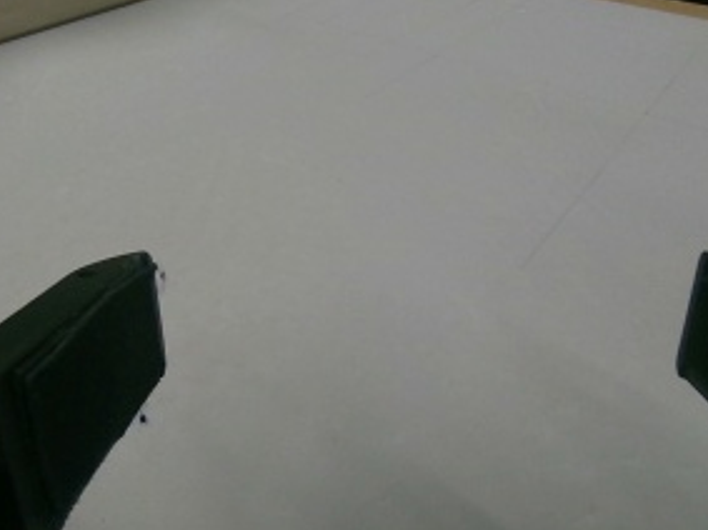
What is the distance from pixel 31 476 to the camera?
62 mm

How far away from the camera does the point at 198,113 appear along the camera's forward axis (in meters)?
0.268

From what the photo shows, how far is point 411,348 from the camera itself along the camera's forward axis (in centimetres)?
15.9

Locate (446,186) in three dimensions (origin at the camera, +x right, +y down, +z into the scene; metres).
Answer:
(0.037, -0.032, 0.216)

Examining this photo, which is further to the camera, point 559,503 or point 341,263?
point 341,263

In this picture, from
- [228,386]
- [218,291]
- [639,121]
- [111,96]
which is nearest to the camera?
[228,386]

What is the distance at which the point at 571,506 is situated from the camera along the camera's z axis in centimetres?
12.4

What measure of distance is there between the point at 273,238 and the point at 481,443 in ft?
0.333

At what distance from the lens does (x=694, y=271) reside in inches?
7.00

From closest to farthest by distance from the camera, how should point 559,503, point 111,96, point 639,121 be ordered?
point 559,503
point 639,121
point 111,96

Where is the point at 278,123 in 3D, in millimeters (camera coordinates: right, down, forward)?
(-35, -67, 257)

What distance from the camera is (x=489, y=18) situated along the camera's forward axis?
1.158 feet

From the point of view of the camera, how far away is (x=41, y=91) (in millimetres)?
291

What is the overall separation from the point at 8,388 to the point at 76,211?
172 mm

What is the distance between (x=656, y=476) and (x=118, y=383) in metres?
0.122

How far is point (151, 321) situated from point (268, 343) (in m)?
0.078

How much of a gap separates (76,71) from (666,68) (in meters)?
0.330

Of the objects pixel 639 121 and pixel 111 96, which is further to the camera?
pixel 111 96

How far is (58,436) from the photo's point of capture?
0.216 ft

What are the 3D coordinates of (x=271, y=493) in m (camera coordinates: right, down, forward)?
(-0.019, 0.054, 0.130)

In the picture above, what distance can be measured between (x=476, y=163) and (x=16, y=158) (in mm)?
201

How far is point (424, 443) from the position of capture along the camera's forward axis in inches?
5.40

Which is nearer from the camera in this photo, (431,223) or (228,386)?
(228,386)
